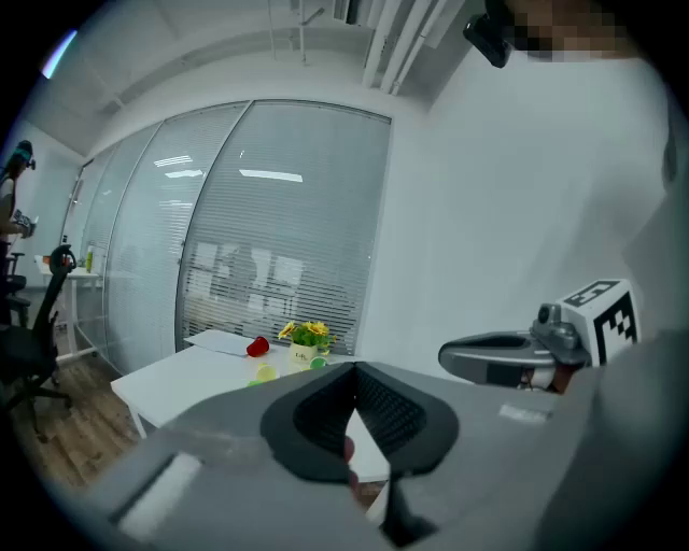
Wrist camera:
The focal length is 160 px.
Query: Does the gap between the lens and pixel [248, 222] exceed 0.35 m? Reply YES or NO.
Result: YES.
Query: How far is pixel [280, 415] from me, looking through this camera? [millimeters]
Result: About 50 mm from the camera.
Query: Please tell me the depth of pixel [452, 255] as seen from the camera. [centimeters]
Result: Approximately 61.7 cm.
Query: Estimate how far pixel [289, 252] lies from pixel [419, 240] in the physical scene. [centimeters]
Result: My estimate is 66.4 cm.
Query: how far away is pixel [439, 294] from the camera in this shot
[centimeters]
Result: Roughly 66.0 cm.
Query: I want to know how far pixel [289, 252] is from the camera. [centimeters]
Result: Approximately 78.7 cm.
